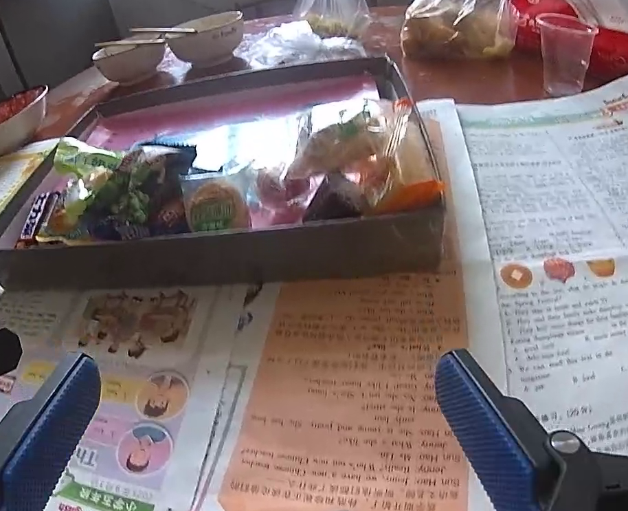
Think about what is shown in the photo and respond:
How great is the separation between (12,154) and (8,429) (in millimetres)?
512

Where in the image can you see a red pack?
(611, 43)

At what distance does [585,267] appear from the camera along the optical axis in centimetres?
20.5

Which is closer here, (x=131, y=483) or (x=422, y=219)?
(x=131, y=483)

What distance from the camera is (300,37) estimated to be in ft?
1.353

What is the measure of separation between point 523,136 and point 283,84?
8.73 inches

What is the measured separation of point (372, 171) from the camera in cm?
21.2

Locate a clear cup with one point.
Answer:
(563, 53)

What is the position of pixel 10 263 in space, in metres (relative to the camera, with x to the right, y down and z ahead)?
(-0.200, 0.008, 0.227)

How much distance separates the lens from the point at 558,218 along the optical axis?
235 millimetres

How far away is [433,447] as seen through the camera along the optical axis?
0.154 m

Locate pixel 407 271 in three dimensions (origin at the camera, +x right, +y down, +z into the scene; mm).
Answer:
(50, 9, 221)

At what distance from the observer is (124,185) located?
8.69 inches

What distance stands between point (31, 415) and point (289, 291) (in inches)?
6.26

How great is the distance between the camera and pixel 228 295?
0.226m

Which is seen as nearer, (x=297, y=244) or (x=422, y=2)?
(x=297, y=244)

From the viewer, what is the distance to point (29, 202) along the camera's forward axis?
28.6 cm

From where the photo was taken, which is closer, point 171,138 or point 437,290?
point 437,290

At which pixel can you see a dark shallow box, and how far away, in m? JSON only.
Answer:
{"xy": [220, 256], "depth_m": 0.214}

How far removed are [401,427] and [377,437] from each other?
0.036ft
